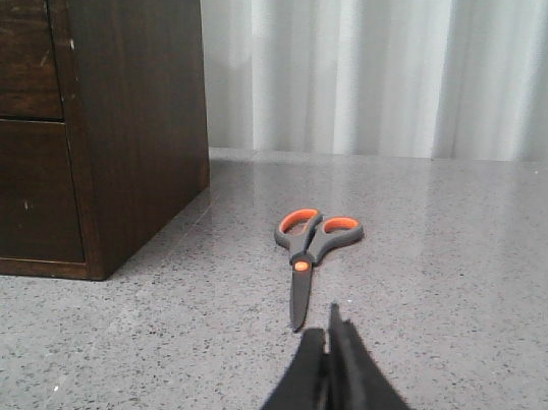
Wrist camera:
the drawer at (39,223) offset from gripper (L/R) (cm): left: 19.8
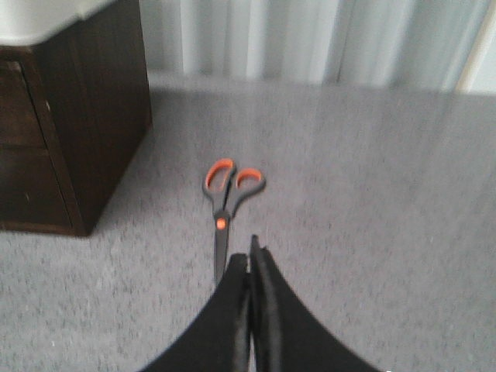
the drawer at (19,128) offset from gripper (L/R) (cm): left: 18.9
